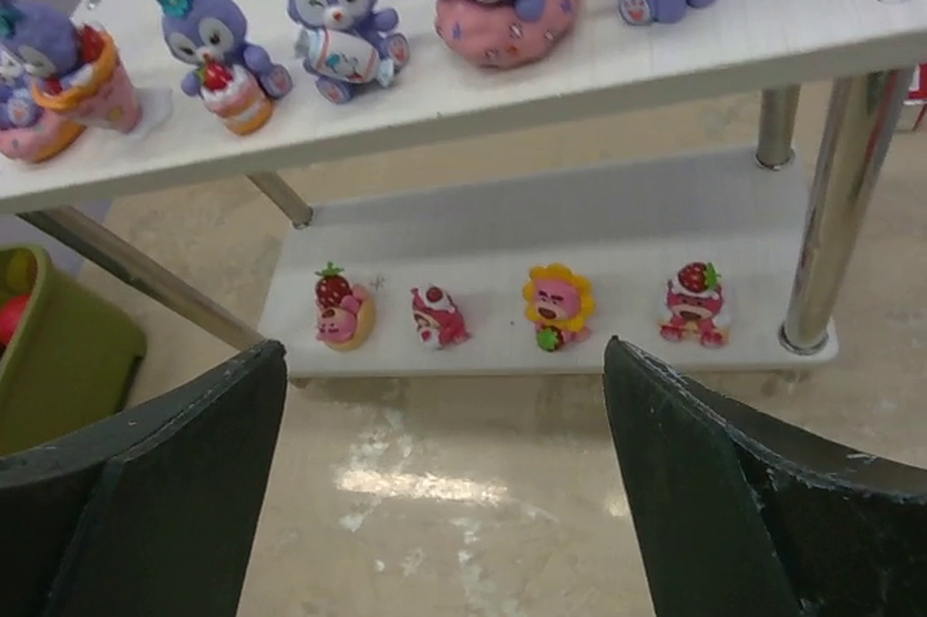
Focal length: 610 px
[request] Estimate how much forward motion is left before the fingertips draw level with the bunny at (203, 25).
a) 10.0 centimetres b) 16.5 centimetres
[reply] b) 16.5 centimetres
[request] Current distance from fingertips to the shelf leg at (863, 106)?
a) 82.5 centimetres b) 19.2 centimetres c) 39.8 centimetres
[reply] b) 19.2 centimetres
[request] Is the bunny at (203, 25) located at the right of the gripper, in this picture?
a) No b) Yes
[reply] a) No
